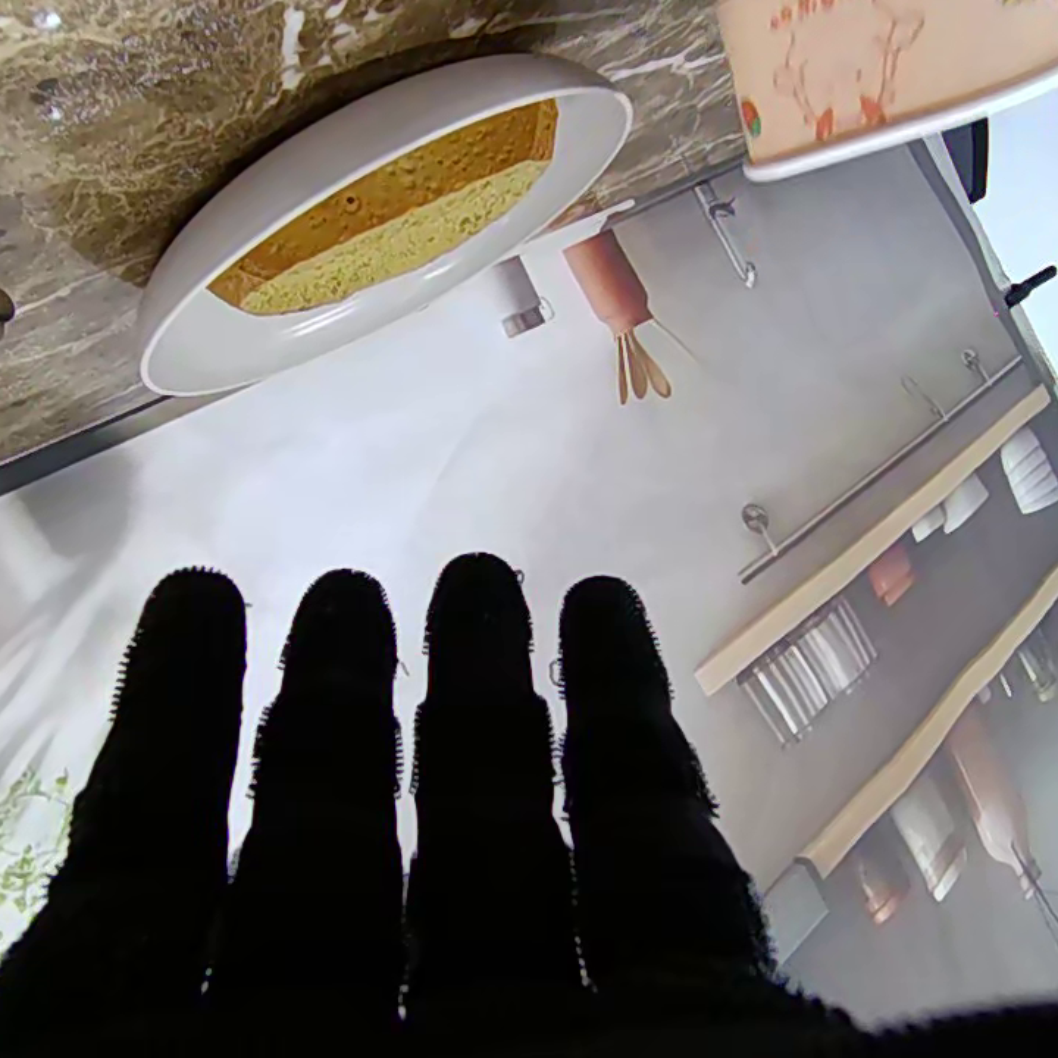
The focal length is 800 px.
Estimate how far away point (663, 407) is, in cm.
85.3
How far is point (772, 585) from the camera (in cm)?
86.8
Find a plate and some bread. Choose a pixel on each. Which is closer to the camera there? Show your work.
Plate: at (385, 130), depth ≈ 26.5 cm
Bread: at (425, 200), depth ≈ 33.8 cm
Depths: 26.5 < 33.8
Closer: plate
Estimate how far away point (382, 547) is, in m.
0.697
